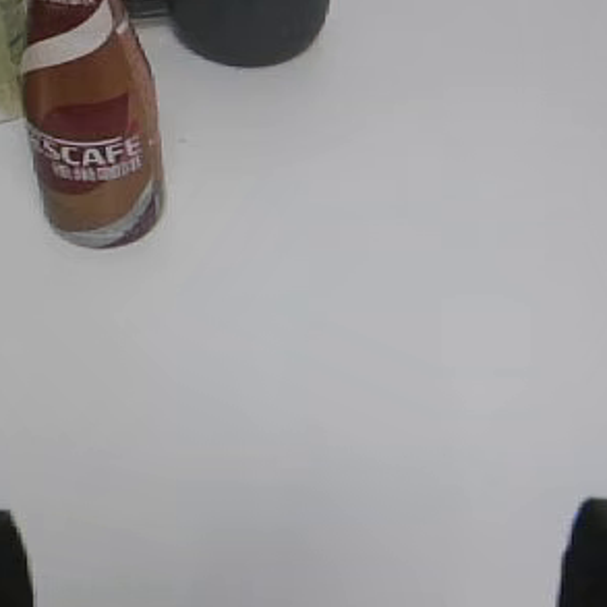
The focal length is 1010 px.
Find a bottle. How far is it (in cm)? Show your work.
Location: (90, 92)
Opposite edges: (23, 85), (149, 73)
Span in pixels = √((149 - 23)² + (85 - 73)²) = 127 px
Actual span ≈ 4.9 cm
Distance = focal length · actual span / span in pixels = 1010 · 4.9 / 127 = 39.0 cm
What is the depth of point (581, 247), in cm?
47.3
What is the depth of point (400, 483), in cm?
39.2
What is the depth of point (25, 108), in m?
0.415
